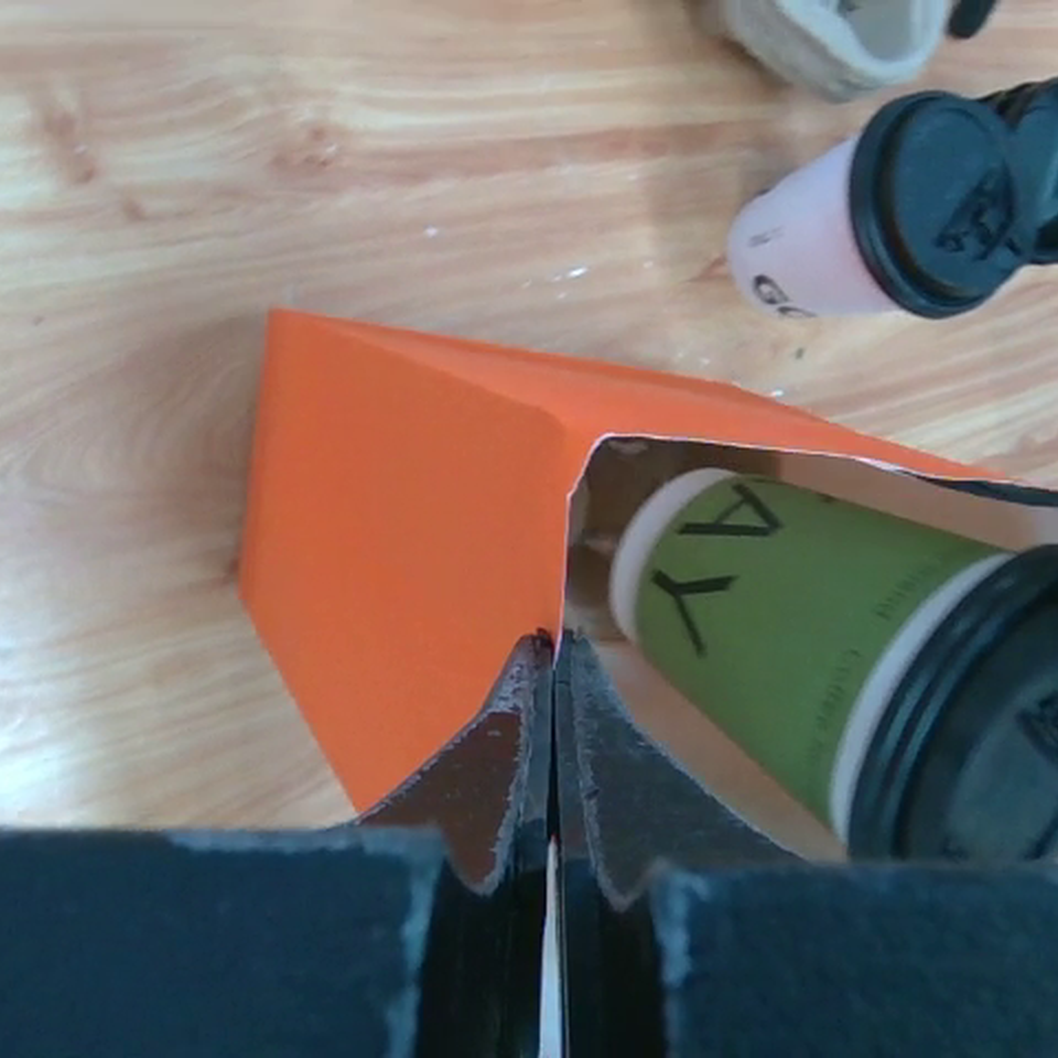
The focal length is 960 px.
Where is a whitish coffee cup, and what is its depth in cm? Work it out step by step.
Position in the image: (803, 239)
Edge pixels: (833, 148), (951, 316)
Size in pixels = √((951 - 833)² + (316 - 148)²) = 205 px
Real size ≈ 8.4 cm
Depth = focal length × real size / size in pixels = 960 × 8.4 / 205 = 39.3 cm
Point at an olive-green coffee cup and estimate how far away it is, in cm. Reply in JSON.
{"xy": [814, 629], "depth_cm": 21.4}
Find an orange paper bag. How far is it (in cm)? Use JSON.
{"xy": [389, 503], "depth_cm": 21.9}
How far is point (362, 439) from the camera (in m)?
0.242
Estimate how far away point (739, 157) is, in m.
0.472
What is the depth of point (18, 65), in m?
0.334
